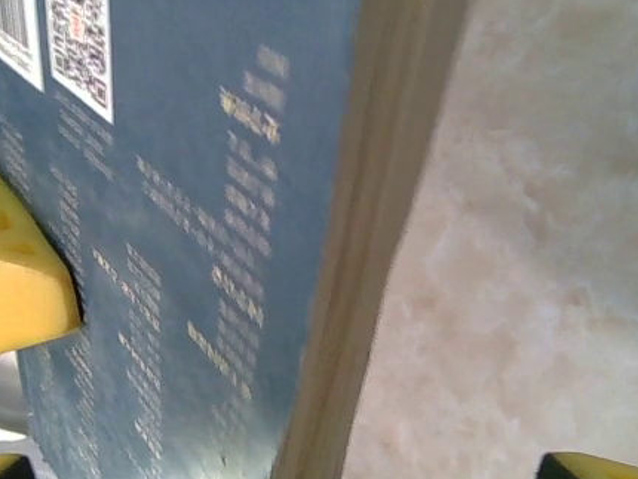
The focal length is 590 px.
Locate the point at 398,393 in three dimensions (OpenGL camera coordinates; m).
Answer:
(0.059, -0.117, -0.441)

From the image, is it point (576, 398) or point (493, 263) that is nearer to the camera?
point (576, 398)

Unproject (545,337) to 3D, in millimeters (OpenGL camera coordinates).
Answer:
(143, -62, -376)

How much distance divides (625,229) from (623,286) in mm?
39

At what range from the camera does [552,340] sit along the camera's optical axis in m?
0.371

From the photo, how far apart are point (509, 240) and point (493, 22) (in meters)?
0.228

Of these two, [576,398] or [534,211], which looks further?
[534,211]

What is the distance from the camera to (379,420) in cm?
44.3

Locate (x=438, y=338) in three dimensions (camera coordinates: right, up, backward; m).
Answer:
(0.088, -0.074, -0.435)

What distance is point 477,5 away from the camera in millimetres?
569

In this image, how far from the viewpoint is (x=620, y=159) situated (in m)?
0.391

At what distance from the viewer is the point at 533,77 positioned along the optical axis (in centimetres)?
47.8

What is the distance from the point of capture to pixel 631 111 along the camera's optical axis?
1.315 ft

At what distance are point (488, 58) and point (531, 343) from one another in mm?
268

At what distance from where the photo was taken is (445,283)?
0.453 meters

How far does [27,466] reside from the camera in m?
0.085

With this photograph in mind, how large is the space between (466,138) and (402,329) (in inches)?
6.76

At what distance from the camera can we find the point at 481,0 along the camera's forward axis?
56.6 centimetres

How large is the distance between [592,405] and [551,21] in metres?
0.313

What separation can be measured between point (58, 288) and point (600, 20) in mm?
460
